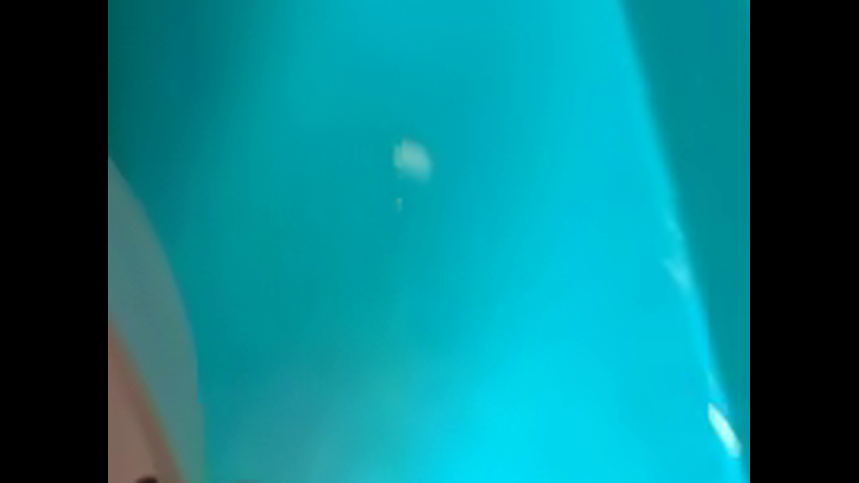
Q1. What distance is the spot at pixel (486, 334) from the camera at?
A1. about 6.5 in

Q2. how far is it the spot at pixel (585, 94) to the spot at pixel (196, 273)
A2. about 2.4 in

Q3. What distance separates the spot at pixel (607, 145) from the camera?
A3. about 6.2 in

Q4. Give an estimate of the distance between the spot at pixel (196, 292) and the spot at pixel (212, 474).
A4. about 1.2 in

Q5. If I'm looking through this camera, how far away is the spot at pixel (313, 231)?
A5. about 6.0 in

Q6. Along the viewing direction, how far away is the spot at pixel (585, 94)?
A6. about 6.0 in

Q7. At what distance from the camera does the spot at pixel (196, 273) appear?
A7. about 5.9 in

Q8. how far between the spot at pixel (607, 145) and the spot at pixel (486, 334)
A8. about 1.3 in

